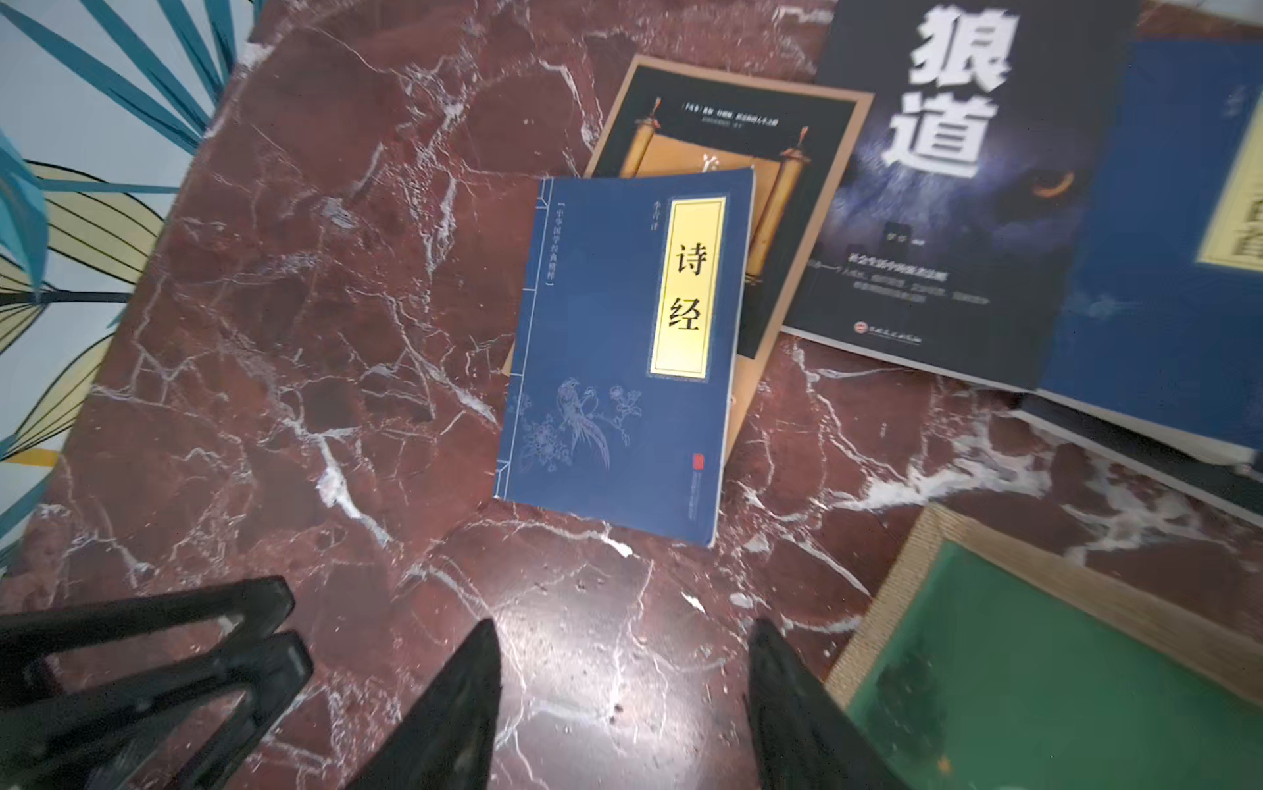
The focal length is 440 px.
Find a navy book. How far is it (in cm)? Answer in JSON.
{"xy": [620, 380], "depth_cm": 25.1}
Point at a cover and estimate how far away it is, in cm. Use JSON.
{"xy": [944, 251], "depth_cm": 23.8}
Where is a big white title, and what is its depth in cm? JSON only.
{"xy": [941, 127], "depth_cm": 24.7}
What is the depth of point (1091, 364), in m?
0.218
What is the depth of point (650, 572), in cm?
26.8
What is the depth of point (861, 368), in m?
0.261
